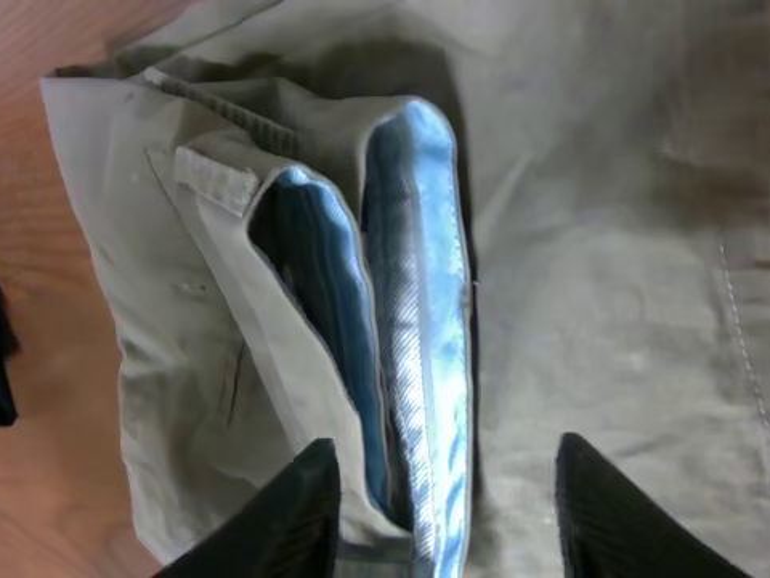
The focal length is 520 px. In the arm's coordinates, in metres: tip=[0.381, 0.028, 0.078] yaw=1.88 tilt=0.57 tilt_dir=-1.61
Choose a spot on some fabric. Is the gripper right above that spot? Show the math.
Fabric: at (660, 339)
Spot straight below the gripper: (583, 340)
Offset right in the picture ~ 0.022 m
Offset up in the picture ~ 0.003 m
Picture right, in the arm's axes = (cos(yaw), sin(yaw)) = (cos(1.88), sin(1.88)) = (-0.304, 0.953)
Picture up, in the arm's axes = (-sin(yaw), cos(yaw)) = (-0.953, -0.304)
Move = offset right * picture right + offset up * picture up = 0.022 * (-0.304, 0.953) + 0.003 * (-0.953, -0.304) = (-0.010, 0.020) m
New position = tip + move = (0.381, 0.028) + (-0.010, 0.020) = (0.371, 0.048) m
Length of the move = sqrt((-0.010)**2 + 0.020**2) = 0.022 m
Lined up (within 0.02 m)? 0.022 >= 0.02, so no
